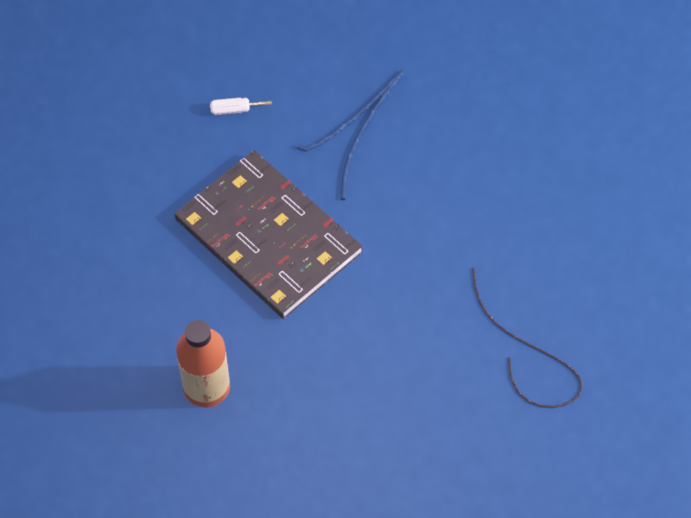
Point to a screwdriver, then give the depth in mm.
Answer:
(232, 105), 2450 mm

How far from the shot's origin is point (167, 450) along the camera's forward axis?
2.221 meters

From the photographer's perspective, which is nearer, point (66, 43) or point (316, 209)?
point (316, 209)

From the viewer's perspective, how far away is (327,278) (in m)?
2.334

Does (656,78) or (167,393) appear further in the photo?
(656,78)

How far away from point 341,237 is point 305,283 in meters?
0.081

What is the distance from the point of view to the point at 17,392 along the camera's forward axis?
226.0 cm

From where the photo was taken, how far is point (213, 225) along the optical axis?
236.0cm

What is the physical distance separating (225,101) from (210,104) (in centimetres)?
2.1

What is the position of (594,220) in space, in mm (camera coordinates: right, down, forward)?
(325, -50, 2379)

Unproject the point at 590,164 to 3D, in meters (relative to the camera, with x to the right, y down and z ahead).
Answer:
(0.325, -0.125, 2.422)

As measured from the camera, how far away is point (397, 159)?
2428 mm

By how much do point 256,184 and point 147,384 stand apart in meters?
0.311

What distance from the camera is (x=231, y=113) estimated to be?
2.462m

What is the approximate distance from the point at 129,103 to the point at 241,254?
11.57 inches

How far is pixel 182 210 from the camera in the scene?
237.2 centimetres

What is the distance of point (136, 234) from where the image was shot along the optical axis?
237.2 centimetres

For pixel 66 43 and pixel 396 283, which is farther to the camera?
pixel 66 43
